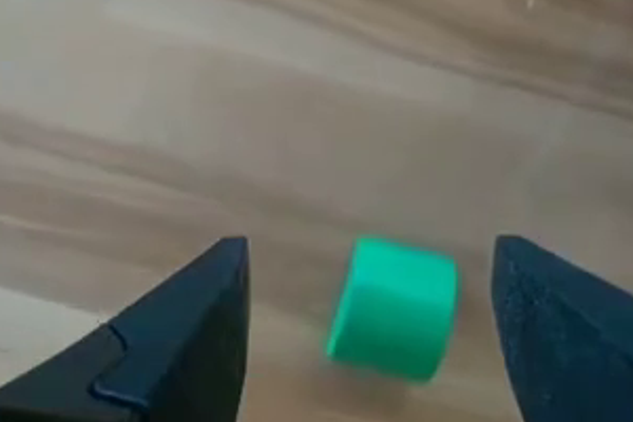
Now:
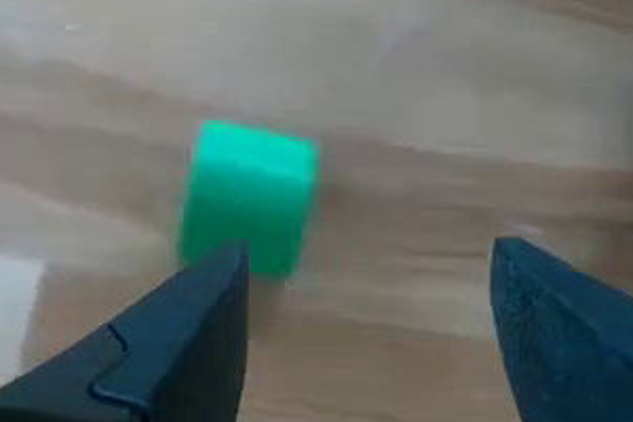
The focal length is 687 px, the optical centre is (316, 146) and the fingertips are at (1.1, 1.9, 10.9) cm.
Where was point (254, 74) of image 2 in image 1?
[404, 196]
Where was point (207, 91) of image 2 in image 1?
[360, 209]
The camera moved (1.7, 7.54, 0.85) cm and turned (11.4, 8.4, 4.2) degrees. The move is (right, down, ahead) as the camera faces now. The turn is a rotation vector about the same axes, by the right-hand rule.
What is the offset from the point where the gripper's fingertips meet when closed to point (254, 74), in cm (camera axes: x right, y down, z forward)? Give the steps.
In image 1: (404, 196)
Lens distortion: small
With the camera's turn undone = (404, 196) rotated by (-11.4, -8.4, -4.2) degrees = (312, 333)
Parallax in y = 333 − 74 = 259 px
Pixels from centre = 333 − 146 = 187 px
Depth = (focal length × move down − pixels from centre × move ahead) / parallax = (687 × 7.54 − 187 × 0.85) / 259 = (5179.98 − 158.95) / 259 = 5021.03 / 259 = 19.4 cm
Right of the camera = (x − centre x) × depth / focal length = (254 − 316) × 19.4 / 687 = -1.8 cm
Down from the camera = (y − centre y) × depth / focal length = (74 − 146) × 19.4 / 687 = -2.0 cm
From the fingertips = (right, down, depth) − fingertips = (-1.8, -2.0, 19.4) − (1.1, 1.9, 10.9) = (-2.9, -3.9, 8.5) cm
Between the fingers? no
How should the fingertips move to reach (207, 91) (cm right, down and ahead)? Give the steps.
In image 1: (360, 209)
Lens distortion: small
With the camera's turn undone = (360, 209) rotated by (-11.4, -8.4, -4.2) degrees = (268, 352)
Parallax in y = 352 − 91 = 261 px
Pixels from centre = 352 − 146 = 206 px
Depth = (focal length × move down − pixels from centre × move ahead) / parallax = (687 × 7.54 − 206 × 0.85) / 261 = (5179.98 − 175.1) / 261 = 5004.88 / 261 = 19.2 cm
Right of the camera = (x − centre x) × depth / focal length = (207 − 316) × 19.2 / 687 = -3.0 cm
Down from the camera = (y − centre y) × depth / focal length = (91 − 146) × 19.2 / 687 = -1.5 cm
From the fingertips = (right, down, depth) − fingertips = (-3.0, -1.5, 19.2) − (1.1, 1.9, 10.9) = (-4.1, -3.4, 8.3) cm
Between the fingers? no
